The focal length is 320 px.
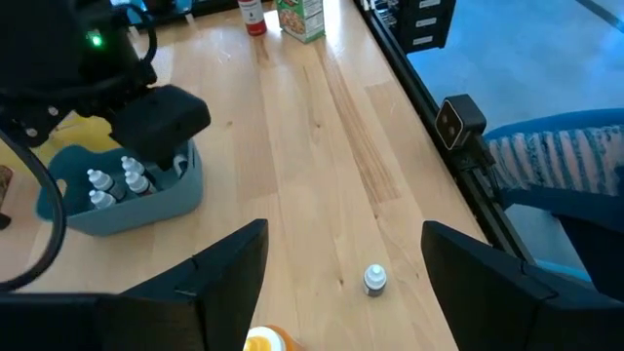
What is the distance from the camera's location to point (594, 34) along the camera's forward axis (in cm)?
173.2

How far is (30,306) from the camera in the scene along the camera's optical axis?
3.5cm

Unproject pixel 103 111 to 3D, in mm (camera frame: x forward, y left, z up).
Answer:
(239, 161, 51)

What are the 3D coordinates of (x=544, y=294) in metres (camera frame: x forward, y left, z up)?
(0.059, -0.043, -0.022)

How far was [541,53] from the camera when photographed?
5.534ft

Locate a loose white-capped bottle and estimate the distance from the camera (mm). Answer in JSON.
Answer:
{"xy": [374, 280], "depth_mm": 254}

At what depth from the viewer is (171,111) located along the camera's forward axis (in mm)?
233

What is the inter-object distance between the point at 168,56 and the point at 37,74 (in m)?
0.390

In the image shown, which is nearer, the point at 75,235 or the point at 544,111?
the point at 75,235

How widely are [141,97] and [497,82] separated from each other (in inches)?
69.65

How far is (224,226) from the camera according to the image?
0.338 metres

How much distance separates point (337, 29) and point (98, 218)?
44.2 cm

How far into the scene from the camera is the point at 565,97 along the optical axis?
149.0cm

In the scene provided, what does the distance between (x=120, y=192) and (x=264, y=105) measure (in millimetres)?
210

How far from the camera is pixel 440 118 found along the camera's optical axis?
0.353 metres

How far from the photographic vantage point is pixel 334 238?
1.042 feet

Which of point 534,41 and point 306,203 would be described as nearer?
point 306,203

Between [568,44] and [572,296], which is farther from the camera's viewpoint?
[568,44]
